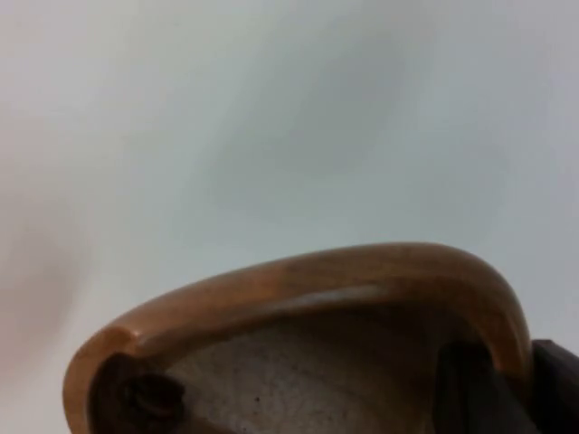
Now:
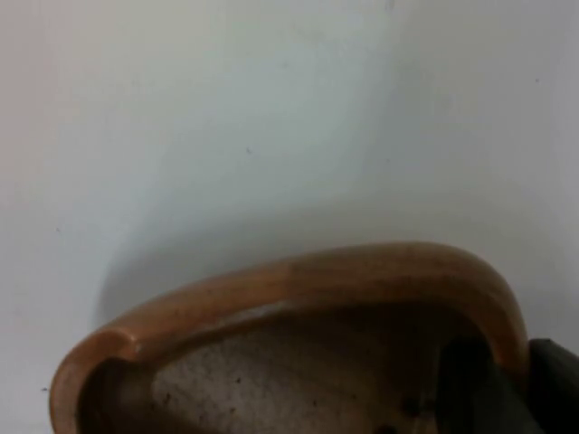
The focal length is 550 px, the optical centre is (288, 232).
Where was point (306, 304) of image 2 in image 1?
moved
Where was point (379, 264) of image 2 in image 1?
moved
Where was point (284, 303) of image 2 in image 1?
moved
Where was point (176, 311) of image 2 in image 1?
moved
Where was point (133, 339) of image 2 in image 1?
moved
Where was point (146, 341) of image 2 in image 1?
moved
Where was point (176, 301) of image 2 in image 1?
moved
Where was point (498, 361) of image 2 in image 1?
on the gripper
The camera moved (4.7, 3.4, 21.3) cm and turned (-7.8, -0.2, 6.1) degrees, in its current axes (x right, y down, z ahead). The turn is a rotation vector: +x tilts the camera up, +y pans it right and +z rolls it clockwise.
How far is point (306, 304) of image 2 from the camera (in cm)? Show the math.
In image 1: it moved, so can't triangulate
Depth ≈ 11.1 cm
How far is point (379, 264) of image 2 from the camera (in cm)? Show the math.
In image 1: it moved, so can't triangulate
Depth ≈ 11.1 cm
